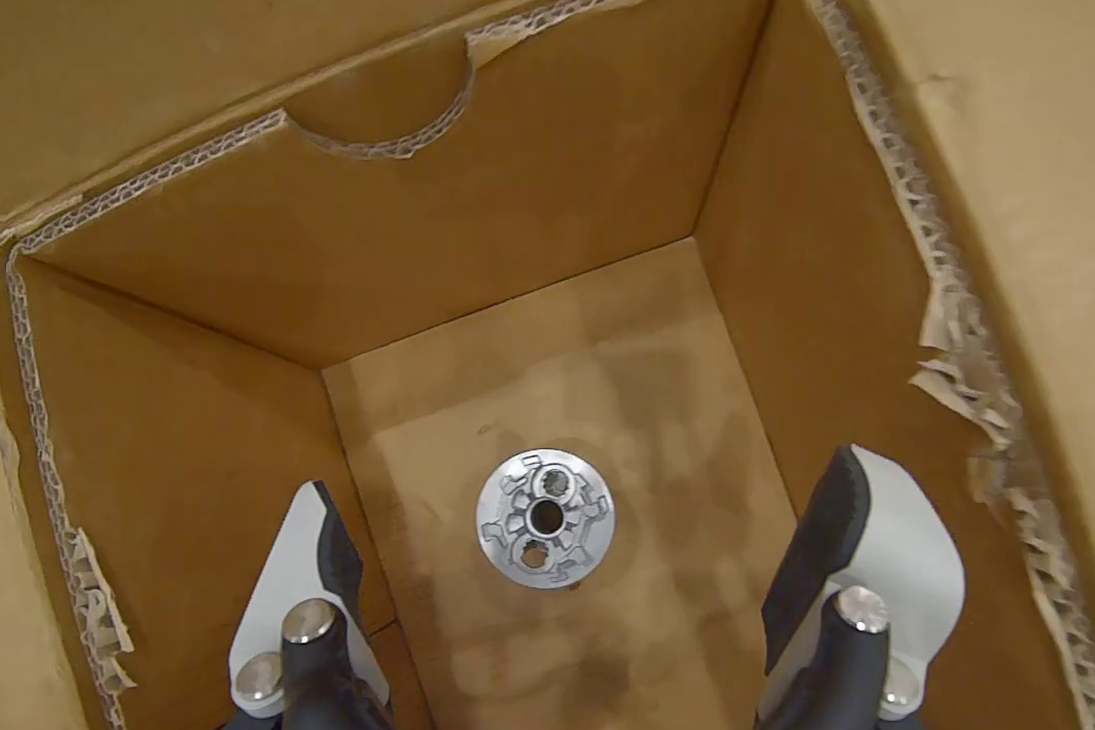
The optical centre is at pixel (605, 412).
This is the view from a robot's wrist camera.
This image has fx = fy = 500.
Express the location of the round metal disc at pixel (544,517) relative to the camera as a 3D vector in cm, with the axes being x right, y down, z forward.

(-2.4, 3.8, 21.0)

